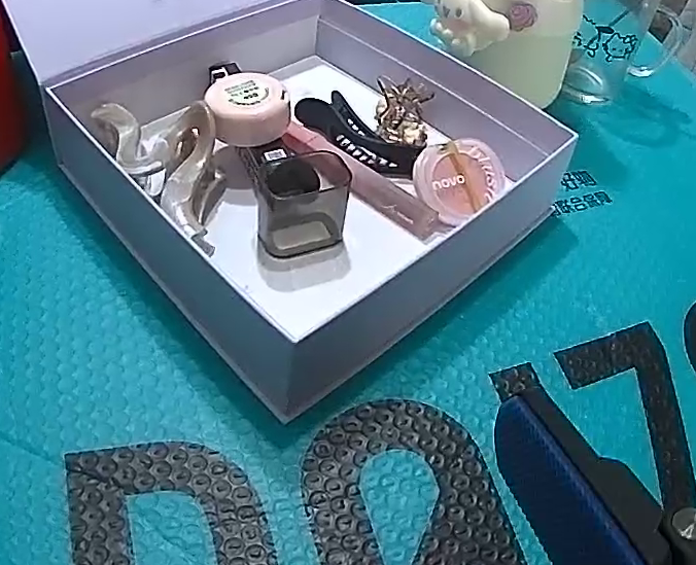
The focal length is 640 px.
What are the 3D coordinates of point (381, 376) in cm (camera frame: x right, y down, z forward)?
(1.6, 4.4, 29.6)

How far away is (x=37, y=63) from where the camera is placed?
0.313 meters

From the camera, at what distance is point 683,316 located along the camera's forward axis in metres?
0.341

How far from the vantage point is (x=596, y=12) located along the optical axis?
0.414 meters

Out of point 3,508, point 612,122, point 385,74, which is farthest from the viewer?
point 612,122

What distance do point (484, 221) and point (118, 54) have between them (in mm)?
232

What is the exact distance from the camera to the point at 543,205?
0.361 m

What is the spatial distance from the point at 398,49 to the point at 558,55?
0.374 feet

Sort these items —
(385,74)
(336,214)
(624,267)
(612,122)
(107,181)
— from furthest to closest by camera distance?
1. (612,122)
2. (385,74)
3. (624,267)
4. (336,214)
5. (107,181)

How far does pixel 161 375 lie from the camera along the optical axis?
27.9 cm

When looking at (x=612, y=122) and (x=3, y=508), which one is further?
(x=612, y=122)

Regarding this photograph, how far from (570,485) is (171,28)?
360 millimetres

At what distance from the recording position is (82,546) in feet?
0.728

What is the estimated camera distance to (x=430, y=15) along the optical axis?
0.530 metres

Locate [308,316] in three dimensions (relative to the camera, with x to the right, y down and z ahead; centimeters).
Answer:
(-1.9, 1.7, 30.8)

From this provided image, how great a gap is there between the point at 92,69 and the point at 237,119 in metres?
0.096

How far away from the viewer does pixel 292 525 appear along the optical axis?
0.799 feet

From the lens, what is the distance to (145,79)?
1.197ft

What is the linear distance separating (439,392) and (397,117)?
0.567 feet

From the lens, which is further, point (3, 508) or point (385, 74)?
point (385, 74)

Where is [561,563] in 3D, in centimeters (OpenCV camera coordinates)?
(3.7, 4.6, 9.3)

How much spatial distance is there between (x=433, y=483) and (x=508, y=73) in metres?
0.277

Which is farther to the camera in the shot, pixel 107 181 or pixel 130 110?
pixel 130 110
